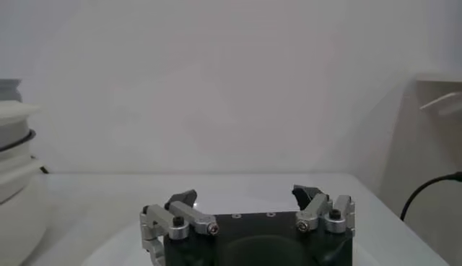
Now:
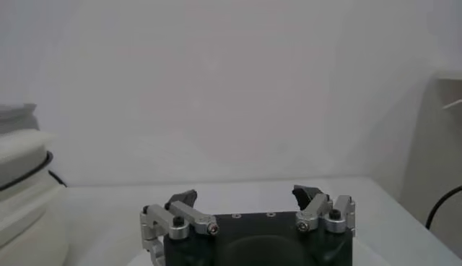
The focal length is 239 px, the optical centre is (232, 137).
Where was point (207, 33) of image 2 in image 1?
[199, 24]
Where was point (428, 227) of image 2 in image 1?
[403, 219]
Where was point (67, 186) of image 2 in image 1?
[50, 173]
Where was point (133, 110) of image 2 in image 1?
[121, 97]
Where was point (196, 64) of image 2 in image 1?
[187, 54]
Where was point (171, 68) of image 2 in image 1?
[161, 57]
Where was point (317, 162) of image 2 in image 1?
[302, 157]
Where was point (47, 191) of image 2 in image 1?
[27, 164]
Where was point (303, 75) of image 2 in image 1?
[291, 70]
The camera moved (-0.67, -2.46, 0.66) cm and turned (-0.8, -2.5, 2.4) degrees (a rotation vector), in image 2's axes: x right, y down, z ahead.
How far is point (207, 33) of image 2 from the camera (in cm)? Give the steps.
Match in image 1: (199, 24)
Lens distortion: small
Without the rotation = (199, 24) rotated by (0.8, 2.5, -2.4) degrees = (205, 22)
Shift in y = 22 - 33 = -11 px
Pixels from centre = 22 - 137 = -115 px
Depth = (focal length · move down - pixels from centre · move ahead) / shift = (239 · (-2.46) - (-115) · 0.66) / (-11) = (-587.94 - (-75.9)) / (-11) = -512.04 / (-11) = 46.5 cm
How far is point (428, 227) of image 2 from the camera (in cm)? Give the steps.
Match in image 1: (403, 219)
Lens distortion: small
Without the rotation = (403, 219) rotated by (0.8, 2.5, -2.4) degrees = (422, 210)
Shift in y = 210 - 227 = -17 px
Pixels from centre = 210 - 137 = 73 px
Depth = (focal length · move down - pixels from centre · move ahead) / shift = (239 · (-2.46) - 73 · 0.66) / (-17) = (-587.94 - 48.18) / (-17) = -636.12 / (-17) = 37.4 cm
